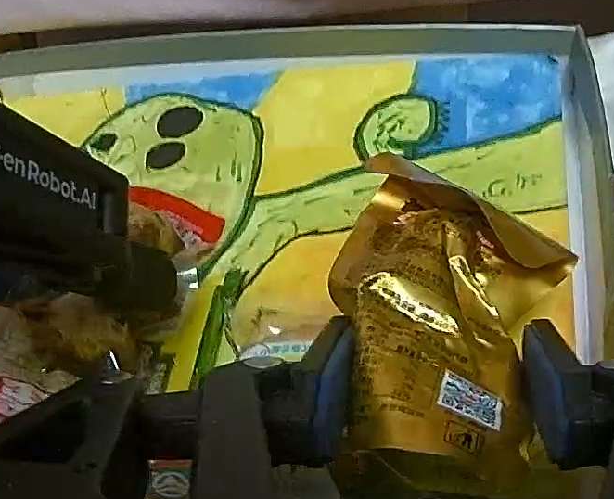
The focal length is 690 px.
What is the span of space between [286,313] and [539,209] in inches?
3.83

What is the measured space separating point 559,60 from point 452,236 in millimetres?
166

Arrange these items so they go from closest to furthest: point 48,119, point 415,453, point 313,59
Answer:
point 415,453 → point 313,59 → point 48,119

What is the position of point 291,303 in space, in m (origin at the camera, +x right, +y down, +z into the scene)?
(-0.005, 0.018, 0.234)

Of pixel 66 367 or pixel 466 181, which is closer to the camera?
pixel 66 367

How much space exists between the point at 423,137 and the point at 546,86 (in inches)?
2.30

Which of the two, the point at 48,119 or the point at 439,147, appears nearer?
the point at 439,147

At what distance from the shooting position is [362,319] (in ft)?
0.459

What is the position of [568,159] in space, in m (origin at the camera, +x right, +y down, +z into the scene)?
(0.100, -0.034, 0.252)

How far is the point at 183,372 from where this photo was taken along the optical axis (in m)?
0.208

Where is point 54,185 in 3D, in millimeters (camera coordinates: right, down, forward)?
(-53, -12, 136)

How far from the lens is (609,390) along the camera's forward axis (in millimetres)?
95

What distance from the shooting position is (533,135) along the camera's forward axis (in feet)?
0.875

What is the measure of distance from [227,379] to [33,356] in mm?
130

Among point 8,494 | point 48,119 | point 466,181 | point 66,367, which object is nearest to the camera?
point 8,494

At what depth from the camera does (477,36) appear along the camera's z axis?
28.6 cm

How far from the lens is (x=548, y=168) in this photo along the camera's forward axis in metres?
0.253

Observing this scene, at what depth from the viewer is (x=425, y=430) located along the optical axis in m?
0.124

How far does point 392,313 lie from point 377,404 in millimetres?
20

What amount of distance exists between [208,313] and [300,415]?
13.2cm

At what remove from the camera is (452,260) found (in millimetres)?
148

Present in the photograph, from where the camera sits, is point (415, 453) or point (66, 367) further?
point (66, 367)

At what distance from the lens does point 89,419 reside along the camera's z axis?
0.086 m
